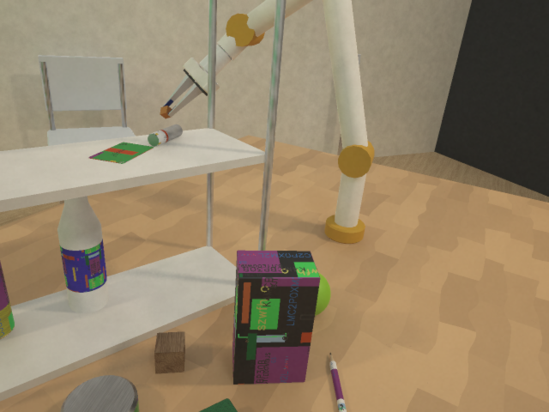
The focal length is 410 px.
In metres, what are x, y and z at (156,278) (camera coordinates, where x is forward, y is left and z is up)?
(0.752, 0.214, -0.132)

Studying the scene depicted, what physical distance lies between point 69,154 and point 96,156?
4.0 centimetres

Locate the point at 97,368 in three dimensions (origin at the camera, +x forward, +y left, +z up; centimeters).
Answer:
(57.4, 24.6, -22.5)

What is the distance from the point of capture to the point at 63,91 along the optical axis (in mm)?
2246

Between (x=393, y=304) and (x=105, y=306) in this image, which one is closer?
(x=105, y=306)

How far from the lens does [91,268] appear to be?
62.8cm

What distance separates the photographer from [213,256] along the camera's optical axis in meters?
0.836

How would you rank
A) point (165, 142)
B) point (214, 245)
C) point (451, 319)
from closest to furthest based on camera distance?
point (165, 142), point (451, 319), point (214, 245)

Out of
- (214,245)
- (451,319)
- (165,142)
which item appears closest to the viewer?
(165,142)

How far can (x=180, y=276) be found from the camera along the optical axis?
763 millimetres

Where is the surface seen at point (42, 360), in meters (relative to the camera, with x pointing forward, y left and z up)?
(0.562, 0.315, -0.210)

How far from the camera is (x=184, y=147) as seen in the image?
649 mm

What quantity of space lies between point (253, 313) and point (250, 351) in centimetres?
6.2

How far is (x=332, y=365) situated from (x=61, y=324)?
41.1 cm

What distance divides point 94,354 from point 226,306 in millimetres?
220

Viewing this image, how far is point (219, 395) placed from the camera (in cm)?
55.0

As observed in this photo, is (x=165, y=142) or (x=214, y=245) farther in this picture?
(x=214, y=245)

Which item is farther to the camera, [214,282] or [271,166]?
[214,282]

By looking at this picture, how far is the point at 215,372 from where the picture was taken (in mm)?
585

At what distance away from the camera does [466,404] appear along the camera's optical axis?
0.568 meters

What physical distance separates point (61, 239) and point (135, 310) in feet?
0.530

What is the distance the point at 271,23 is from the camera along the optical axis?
0.914 meters

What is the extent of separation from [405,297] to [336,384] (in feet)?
0.907
